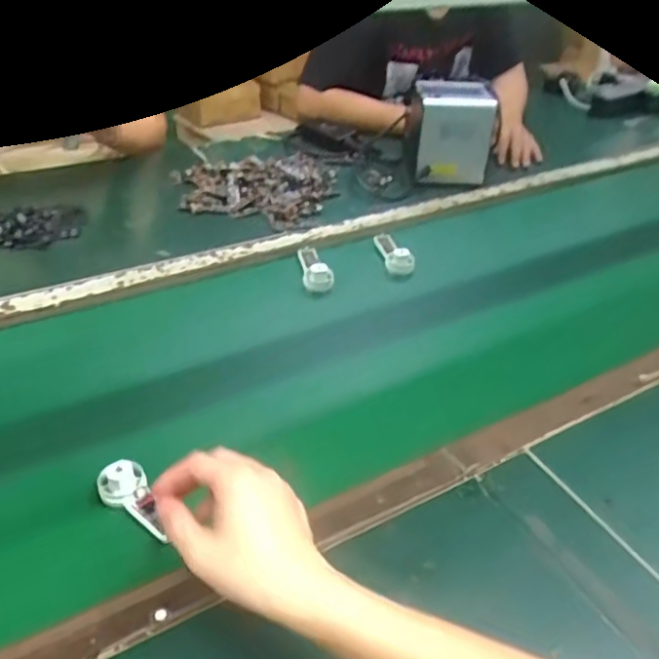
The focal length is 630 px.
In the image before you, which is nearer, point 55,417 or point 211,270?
point 55,417

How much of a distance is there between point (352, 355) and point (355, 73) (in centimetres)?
80.0

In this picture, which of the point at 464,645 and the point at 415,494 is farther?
the point at 415,494

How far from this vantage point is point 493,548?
1.777 feet

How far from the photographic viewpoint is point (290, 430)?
2.553 ft

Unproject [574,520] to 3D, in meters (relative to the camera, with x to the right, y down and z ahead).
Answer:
(0.213, 0.165, 0.550)

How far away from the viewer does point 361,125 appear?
3.994 ft

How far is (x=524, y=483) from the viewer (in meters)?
0.586

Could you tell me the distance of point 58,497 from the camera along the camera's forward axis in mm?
536

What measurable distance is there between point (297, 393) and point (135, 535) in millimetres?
294

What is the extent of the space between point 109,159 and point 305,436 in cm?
67.8

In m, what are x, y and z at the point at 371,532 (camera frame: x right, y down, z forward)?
(0.035, 0.170, 0.530)

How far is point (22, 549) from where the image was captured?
48.4cm

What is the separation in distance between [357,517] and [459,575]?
9.6 cm

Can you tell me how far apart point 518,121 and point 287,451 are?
77.7 centimetres

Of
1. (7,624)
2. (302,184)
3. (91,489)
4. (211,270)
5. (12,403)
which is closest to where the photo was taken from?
(7,624)

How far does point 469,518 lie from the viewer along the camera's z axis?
1.839 ft

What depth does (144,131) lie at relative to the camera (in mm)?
1152

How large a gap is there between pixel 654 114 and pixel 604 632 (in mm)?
1185

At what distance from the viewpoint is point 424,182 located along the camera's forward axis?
105.3 cm

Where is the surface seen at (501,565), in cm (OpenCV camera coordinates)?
(14.5, 19.9, 53.4)

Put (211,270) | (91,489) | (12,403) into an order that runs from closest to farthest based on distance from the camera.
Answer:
(91,489), (12,403), (211,270)

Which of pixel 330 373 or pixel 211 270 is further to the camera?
pixel 211 270
